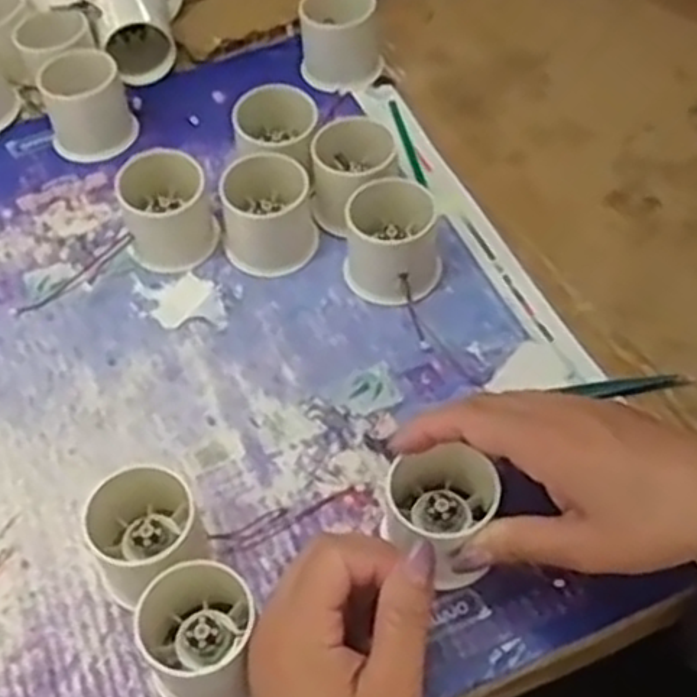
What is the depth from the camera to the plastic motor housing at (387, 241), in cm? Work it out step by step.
Edge pixels: (393, 176), (393, 307)
Real size across the line of sight ≈ 7.5 cm
Size in pixels = 307 - 176 = 131 px
Focal length ≈ 940 px
Depth = focal length · real size / size in pixels = 940 · 7.5 / 131 = 53.8 cm
